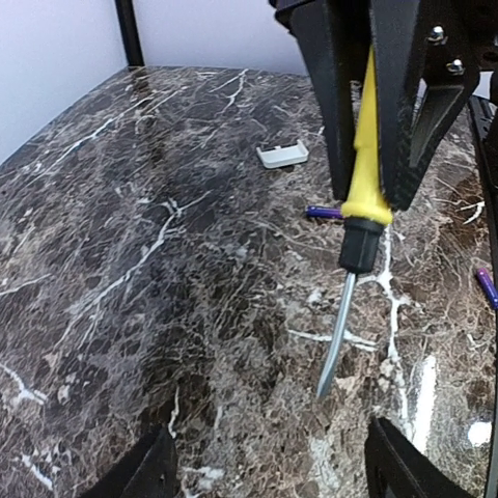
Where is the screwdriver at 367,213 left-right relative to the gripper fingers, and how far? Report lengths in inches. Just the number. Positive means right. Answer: 1.3
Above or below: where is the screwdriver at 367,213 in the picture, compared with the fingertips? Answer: above
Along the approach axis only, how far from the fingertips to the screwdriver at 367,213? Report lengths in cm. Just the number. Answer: 4.8
